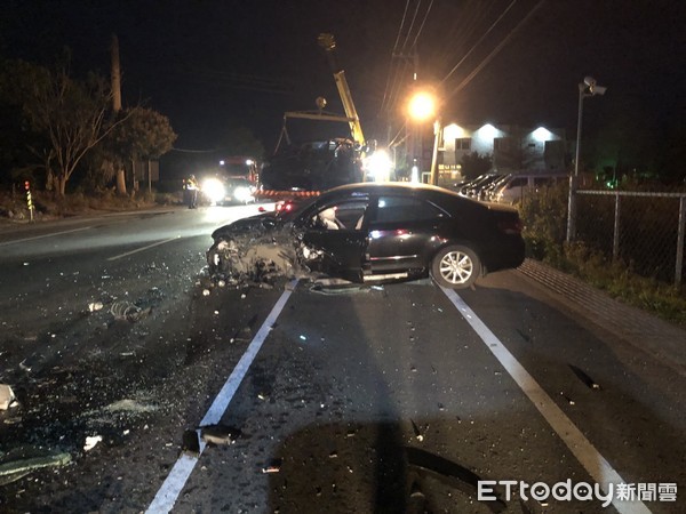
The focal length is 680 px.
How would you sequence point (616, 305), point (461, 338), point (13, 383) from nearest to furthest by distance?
1. point (13, 383)
2. point (461, 338)
3. point (616, 305)

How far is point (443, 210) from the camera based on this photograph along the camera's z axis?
32.6 ft

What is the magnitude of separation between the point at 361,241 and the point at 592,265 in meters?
4.36

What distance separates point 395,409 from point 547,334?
307cm

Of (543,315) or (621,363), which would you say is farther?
(543,315)

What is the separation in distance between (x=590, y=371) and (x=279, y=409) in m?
2.95

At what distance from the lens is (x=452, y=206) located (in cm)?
1000

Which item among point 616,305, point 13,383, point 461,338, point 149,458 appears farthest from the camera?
point 616,305

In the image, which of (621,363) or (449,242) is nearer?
(621,363)

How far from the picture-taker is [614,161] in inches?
2222

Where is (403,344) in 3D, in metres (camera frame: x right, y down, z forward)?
(0.64, 0.93, 7.27)

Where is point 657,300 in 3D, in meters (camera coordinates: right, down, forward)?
(4.11, 0.57, 8.92)

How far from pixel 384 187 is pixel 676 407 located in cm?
542

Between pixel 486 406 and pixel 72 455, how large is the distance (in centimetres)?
304

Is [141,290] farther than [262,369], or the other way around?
[141,290]

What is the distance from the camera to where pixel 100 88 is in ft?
113

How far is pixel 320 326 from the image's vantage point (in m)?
8.09

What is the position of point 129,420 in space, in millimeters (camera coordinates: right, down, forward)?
(-1610, 1239, 5168)

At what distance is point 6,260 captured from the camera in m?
14.0

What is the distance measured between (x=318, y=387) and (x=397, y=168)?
46079mm

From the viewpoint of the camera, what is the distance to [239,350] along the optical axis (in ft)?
23.2

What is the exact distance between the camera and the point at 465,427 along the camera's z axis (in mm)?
4934

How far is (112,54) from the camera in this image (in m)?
35.2
